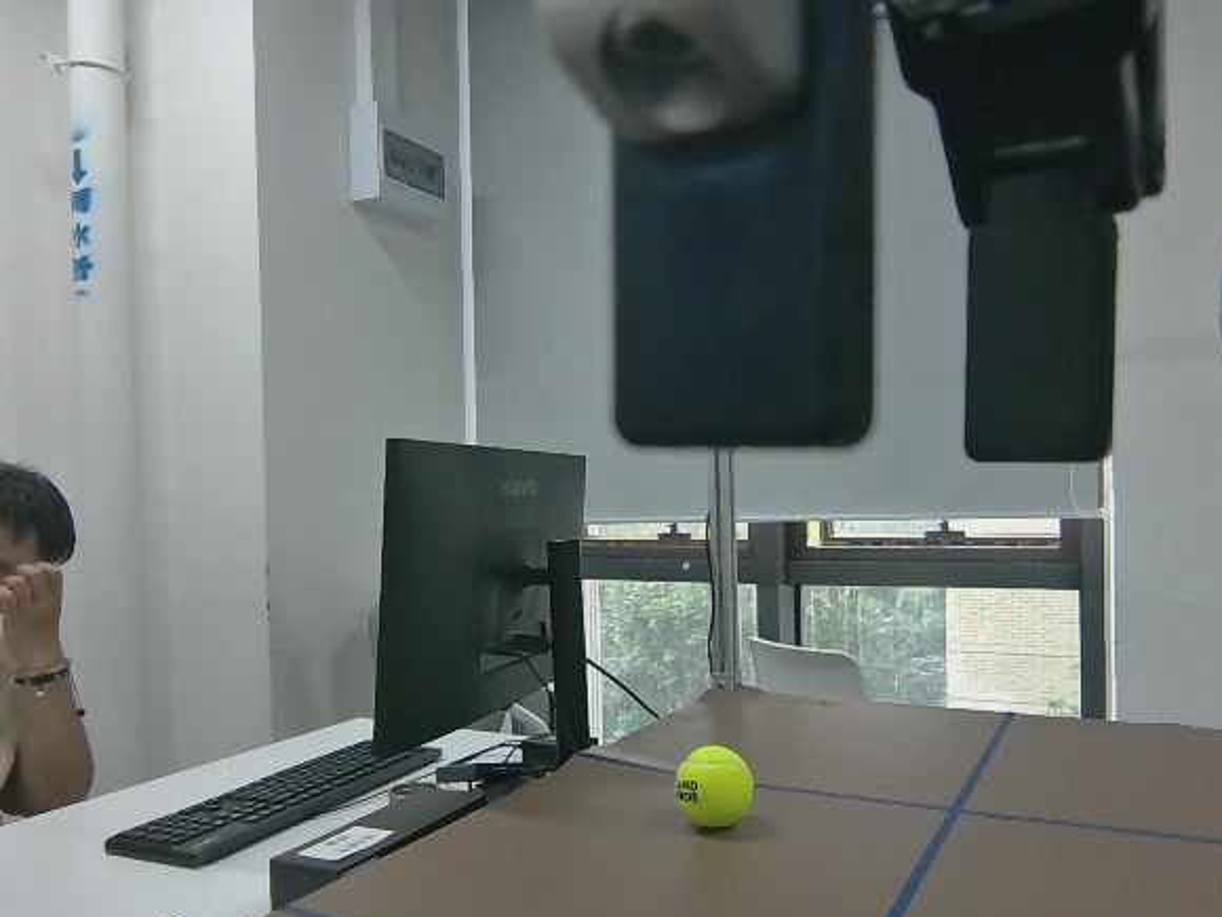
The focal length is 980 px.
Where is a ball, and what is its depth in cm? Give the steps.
Pixel: (713, 781)
Opposite edges: (714, 745), (714, 827)
Span in pixels = 827 - 745 = 82 px
Real span ≈ 7.0 cm
Distance = focal length * real span / span in pixels = 980 * 7.0 / 82 = 83.7 cm
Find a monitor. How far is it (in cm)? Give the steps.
Pixel: (485, 521)
Opposite edges: (480, 718), (487, 448)
Span in pixels = sqrt((487 - 480)^2 + (718 - 448)^2) = 270 px
Real span ≈ 31.2 cm
Distance = focal length * real span / span in pixels = 980 * 31.2 / 270 = 113.2 cm
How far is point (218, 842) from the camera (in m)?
1.05
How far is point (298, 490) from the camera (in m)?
2.32
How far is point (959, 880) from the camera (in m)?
0.72
